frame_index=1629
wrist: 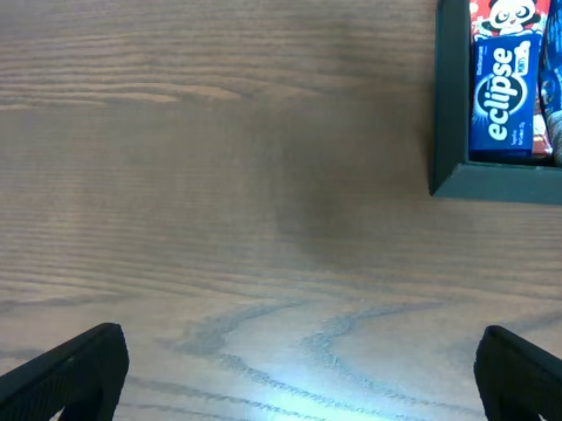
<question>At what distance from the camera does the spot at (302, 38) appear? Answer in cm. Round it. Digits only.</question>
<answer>36</answer>
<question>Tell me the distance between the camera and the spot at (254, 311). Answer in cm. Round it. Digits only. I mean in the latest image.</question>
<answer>31</answer>
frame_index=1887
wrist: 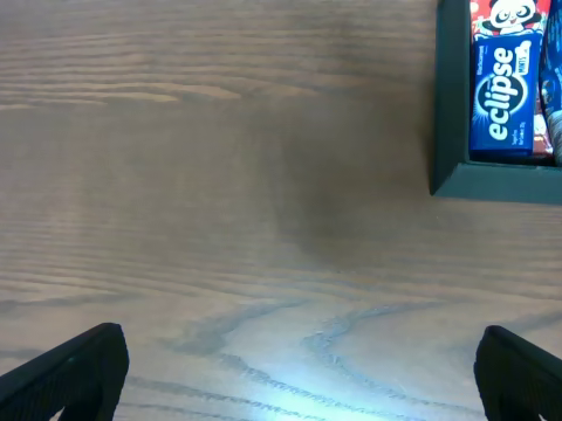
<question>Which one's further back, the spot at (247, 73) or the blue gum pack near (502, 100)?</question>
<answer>spot at (247, 73)</answer>
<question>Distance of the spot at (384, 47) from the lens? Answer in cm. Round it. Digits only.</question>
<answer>34</answer>
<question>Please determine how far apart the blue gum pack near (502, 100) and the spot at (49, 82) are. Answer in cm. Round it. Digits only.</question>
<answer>41</answer>
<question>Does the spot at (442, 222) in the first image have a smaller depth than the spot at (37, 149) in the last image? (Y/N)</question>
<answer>Y</answer>
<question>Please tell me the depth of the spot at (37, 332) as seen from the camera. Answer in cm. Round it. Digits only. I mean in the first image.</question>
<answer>34</answer>
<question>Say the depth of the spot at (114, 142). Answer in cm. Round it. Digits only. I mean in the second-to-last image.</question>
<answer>37</answer>
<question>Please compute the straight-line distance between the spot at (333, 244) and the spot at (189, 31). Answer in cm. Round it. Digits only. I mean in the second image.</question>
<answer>26</answer>
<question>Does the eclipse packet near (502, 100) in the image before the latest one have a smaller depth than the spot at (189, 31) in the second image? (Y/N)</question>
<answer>Y</answer>
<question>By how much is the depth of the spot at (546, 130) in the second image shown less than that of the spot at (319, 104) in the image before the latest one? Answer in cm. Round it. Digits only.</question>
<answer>9</answer>
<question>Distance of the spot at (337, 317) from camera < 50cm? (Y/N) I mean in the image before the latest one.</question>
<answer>Y</answer>
